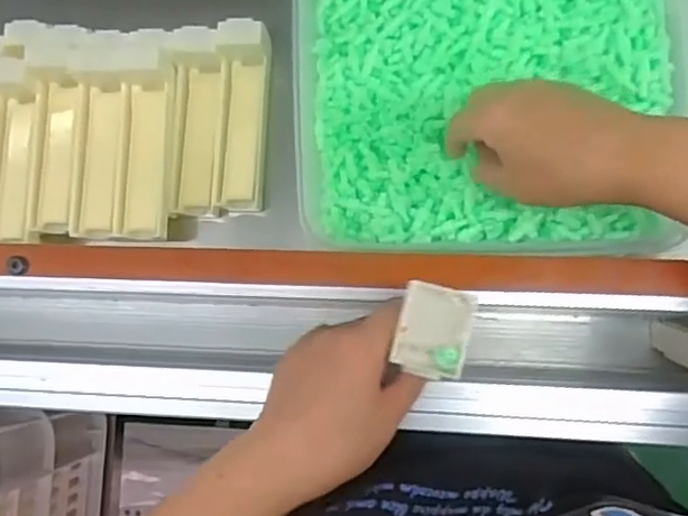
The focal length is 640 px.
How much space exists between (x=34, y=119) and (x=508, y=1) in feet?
1.212

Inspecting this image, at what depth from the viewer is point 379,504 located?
12.20 inches

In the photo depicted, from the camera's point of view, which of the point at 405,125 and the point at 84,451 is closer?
the point at 405,125

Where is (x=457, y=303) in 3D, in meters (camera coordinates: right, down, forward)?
(0.057, 0.023, 0.323)

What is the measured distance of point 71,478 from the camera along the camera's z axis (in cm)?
63.4

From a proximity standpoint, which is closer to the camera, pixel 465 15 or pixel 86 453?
pixel 465 15

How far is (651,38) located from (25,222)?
0.463 metres

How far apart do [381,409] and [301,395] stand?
1.64 inches

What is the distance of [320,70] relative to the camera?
1.490ft

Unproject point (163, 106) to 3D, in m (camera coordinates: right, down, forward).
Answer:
(-0.142, -0.119, 0.494)

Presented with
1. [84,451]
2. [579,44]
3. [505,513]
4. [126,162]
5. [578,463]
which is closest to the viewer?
[505,513]

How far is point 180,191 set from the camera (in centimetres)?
50.0

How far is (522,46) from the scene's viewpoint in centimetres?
44.0

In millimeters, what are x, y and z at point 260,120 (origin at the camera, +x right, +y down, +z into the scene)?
(-68, -112, 517)

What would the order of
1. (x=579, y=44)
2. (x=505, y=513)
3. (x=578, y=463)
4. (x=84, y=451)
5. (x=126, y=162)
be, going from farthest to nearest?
(x=84, y=451) > (x=126, y=162) > (x=579, y=44) > (x=578, y=463) > (x=505, y=513)

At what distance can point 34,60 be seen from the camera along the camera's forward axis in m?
0.472

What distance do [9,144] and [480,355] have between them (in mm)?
403

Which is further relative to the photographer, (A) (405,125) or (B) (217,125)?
(B) (217,125)

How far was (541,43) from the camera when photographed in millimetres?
439

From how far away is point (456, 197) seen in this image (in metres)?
0.424

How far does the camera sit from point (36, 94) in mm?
495

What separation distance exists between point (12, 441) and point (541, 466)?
44.8cm

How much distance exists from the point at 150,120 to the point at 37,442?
312mm
